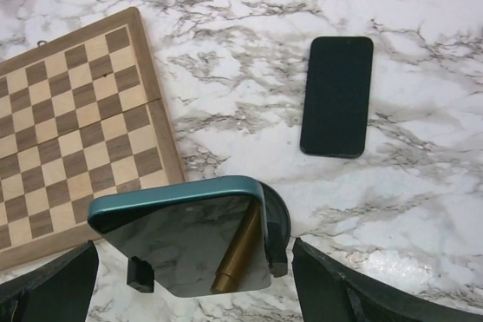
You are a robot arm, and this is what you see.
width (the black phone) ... 7 cm
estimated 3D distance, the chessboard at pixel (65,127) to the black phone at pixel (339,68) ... 35 cm
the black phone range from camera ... 40 cm
